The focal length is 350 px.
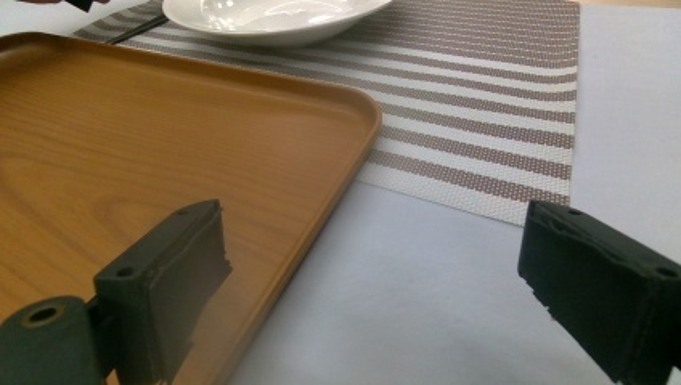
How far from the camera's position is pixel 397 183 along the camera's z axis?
0.17 metres

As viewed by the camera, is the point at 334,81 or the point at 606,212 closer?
the point at 606,212

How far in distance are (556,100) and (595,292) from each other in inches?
7.04

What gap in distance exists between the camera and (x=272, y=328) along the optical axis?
13.1cm

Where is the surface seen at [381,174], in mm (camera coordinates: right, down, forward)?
(21, -9, 180)

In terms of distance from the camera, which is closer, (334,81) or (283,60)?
(334,81)

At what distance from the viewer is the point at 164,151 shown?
199mm

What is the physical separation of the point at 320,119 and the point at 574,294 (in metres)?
0.16

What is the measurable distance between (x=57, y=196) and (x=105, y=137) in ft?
0.16

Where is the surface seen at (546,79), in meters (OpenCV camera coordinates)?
(0.137, -0.075, 0.229)

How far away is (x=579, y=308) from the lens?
76 mm

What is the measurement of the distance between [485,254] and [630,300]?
0.266 ft

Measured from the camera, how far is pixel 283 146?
0.641 feet

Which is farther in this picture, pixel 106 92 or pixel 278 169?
pixel 106 92

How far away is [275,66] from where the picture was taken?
26.6 centimetres

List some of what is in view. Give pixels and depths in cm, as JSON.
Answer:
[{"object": "plate", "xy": [265, 20], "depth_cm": 32.5}, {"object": "placemat", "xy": [482, 103], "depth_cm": 21.5}, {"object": "empty wooden tray", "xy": [159, 137], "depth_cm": 20.9}]

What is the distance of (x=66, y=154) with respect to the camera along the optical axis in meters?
0.20

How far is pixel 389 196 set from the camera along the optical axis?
170mm
